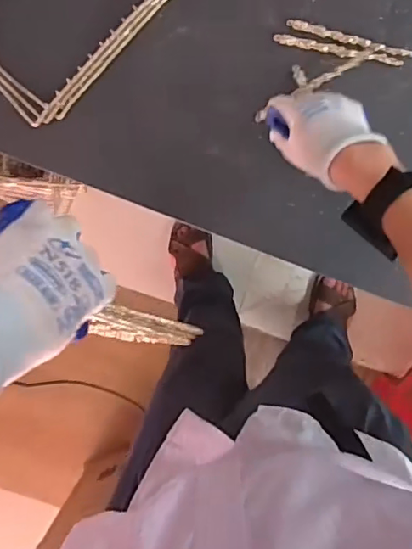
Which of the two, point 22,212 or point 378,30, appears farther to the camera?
point 378,30

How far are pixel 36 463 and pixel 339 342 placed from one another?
803 mm

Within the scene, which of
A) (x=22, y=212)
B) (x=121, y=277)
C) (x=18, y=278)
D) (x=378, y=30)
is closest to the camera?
(x=18, y=278)

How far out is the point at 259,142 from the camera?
0.632 meters

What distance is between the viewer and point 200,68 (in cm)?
61.4

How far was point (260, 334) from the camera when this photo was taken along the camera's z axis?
142.8 cm

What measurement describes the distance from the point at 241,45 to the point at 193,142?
0.135 meters

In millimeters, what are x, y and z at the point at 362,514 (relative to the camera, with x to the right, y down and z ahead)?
(91, 132, 326)

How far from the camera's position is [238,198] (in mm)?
645

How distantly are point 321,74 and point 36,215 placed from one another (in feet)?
1.345

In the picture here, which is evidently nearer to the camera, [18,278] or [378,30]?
[18,278]

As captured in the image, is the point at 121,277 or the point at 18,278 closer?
the point at 18,278

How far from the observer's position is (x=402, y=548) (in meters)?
0.289

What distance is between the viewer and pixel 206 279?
1.255 meters

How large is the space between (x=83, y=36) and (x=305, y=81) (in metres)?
0.278

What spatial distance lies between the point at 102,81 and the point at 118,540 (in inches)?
19.03

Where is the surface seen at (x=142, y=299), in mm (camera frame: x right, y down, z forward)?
(-137, 44, 1212)

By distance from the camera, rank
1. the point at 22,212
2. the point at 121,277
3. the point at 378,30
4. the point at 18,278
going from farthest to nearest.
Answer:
1. the point at 121,277
2. the point at 378,30
3. the point at 22,212
4. the point at 18,278

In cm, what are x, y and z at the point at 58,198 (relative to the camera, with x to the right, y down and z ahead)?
(-34.2, -18.7, 124.6)

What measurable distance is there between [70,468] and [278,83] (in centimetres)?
119.5

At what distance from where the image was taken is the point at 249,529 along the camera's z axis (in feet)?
1.106

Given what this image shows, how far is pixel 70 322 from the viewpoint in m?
0.325

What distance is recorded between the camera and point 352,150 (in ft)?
1.605
